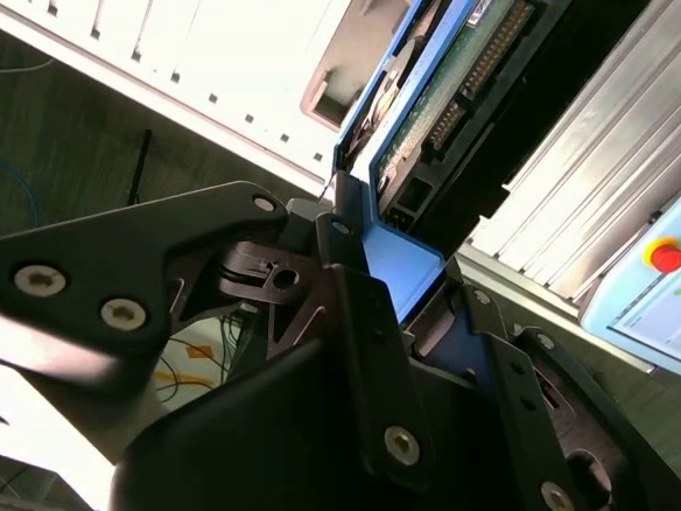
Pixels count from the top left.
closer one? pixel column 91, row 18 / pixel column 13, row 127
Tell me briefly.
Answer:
Pixel column 91, row 18 sits closer.
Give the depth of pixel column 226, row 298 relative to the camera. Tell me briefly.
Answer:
Close to 10.8 cm.
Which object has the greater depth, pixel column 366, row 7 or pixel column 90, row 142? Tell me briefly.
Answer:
Pixel column 90, row 142.
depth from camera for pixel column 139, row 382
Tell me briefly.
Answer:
6.9 cm or so.
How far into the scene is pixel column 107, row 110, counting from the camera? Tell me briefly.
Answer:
Roughly 131.1 cm from the viewpoint.
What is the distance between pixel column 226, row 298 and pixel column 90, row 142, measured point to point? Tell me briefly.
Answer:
Straight line: 148.3 cm.
